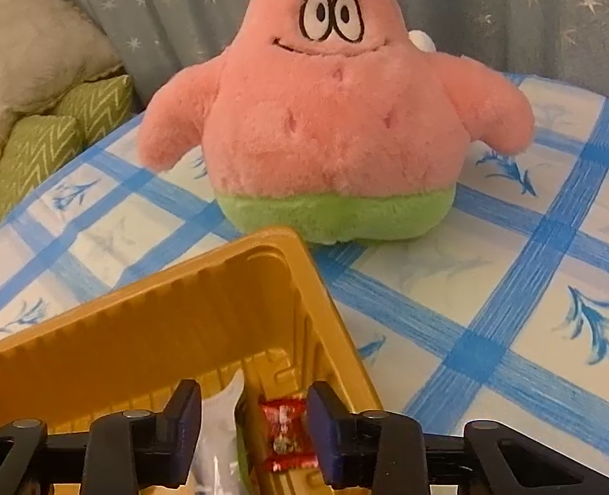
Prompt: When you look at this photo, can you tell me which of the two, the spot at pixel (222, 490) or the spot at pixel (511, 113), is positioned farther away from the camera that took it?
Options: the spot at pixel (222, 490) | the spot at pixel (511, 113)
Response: the spot at pixel (511, 113)

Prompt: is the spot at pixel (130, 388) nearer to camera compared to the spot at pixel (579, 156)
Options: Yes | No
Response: Yes

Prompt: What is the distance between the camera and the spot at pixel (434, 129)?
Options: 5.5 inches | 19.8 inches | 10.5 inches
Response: 10.5 inches

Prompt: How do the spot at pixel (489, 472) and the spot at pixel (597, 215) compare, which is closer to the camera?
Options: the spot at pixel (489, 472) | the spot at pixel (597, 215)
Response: the spot at pixel (489, 472)

